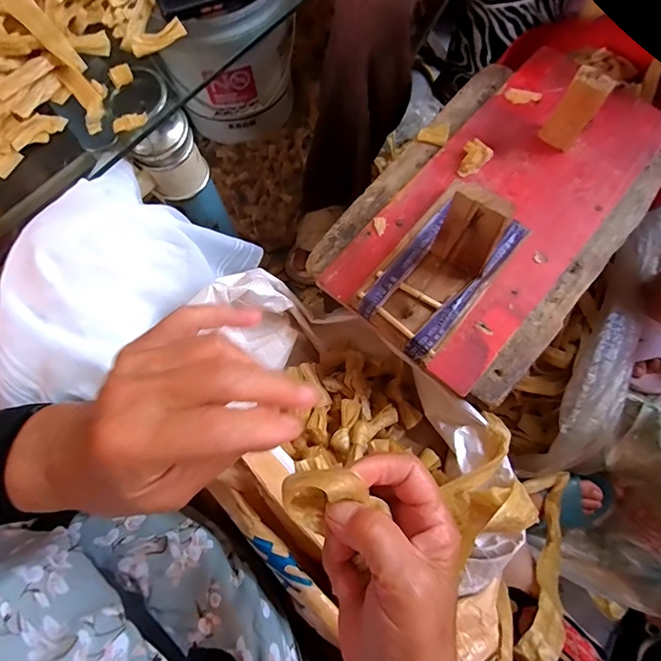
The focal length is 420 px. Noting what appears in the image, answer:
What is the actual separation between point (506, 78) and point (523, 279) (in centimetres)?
24.6

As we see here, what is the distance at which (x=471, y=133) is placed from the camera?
434mm

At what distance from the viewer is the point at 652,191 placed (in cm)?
42.1

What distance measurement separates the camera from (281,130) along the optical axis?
2.830 feet

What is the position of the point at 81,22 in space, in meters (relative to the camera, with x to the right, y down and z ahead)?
(-0.275, -0.341, 0.466)

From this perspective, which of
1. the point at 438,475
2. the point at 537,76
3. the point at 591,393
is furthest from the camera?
the point at 591,393

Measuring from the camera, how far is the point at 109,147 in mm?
438

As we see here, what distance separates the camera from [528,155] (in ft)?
1.39

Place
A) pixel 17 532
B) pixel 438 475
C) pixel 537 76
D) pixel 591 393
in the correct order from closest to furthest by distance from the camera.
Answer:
pixel 17 532 < pixel 438 475 < pixel 537 76 < pixel 591 393

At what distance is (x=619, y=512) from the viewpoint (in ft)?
2.16

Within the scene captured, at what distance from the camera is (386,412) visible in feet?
1.36

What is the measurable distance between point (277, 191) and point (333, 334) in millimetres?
458

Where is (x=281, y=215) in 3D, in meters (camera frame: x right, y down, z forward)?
(-0.097, -0.229, 0.844)

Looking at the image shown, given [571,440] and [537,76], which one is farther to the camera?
[571,440]

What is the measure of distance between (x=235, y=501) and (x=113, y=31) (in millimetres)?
517

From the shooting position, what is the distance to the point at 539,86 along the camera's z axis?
0.45 metres

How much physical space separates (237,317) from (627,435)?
0.66 m

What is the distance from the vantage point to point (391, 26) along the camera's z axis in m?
0.48

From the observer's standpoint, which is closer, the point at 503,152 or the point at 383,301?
the point at 383,301

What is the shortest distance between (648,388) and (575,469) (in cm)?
17.1

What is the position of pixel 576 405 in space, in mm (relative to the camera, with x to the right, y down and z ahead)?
(354, 107, 609)

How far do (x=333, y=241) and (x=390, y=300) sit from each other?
0.09m

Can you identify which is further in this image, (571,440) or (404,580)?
(571,440)
